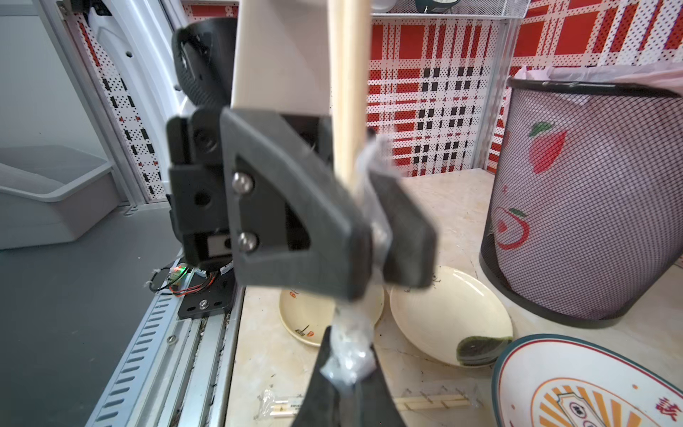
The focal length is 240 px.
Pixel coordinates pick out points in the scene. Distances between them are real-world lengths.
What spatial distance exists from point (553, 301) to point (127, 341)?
0.557 m

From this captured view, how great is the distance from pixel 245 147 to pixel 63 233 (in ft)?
2.128

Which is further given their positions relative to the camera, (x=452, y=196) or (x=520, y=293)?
(x=452, y=196)

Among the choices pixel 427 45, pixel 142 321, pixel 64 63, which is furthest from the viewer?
pixel 427 45

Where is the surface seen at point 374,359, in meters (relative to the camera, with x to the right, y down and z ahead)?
(0.010, 0.045, 0.077)

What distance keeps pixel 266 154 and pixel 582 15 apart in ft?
2.621

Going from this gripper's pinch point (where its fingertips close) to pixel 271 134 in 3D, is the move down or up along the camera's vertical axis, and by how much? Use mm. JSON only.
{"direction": "up", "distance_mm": 74}

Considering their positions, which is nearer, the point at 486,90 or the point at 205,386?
the point at 205,386

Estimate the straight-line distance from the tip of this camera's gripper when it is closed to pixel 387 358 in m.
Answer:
0.228

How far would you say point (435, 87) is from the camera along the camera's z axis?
699mm

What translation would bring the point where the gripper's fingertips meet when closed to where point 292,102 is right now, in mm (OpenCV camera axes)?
(-26, -100, 23)

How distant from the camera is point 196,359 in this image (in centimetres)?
28.7

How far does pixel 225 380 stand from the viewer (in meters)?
0.268

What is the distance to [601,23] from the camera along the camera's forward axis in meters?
0.492

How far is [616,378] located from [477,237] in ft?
0.856

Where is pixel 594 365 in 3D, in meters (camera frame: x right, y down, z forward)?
(0.275, 0.160, 0.262)

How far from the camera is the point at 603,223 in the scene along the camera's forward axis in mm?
254

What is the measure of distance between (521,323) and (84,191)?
82.2 centimetres

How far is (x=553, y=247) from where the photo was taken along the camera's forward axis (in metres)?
0.291

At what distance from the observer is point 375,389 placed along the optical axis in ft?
0.219

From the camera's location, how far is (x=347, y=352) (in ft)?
0.237

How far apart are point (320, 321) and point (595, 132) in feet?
1.181

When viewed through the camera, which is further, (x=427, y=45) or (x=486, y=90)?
(x=486, y=90)

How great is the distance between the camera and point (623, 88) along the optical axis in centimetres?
19.4

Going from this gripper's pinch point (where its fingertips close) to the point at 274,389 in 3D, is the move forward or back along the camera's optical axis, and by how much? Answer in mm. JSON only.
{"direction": "forward", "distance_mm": 166}

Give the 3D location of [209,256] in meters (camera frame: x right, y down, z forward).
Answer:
(-0.064, 0.021, 0.115)

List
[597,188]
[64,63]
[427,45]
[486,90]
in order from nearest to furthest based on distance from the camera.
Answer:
1. [597,188]
2. [64,63]
3. [427,45]
4. [486,90]
